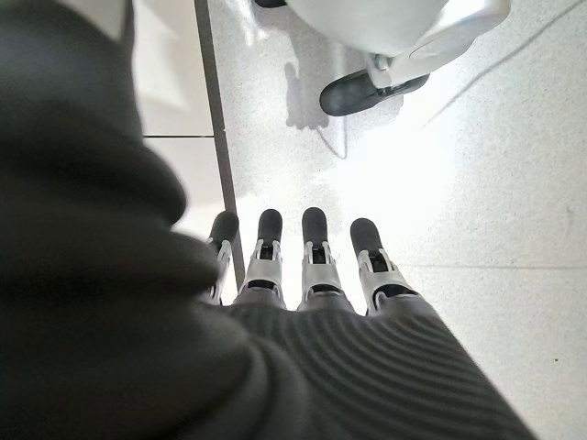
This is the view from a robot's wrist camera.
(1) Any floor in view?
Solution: yes
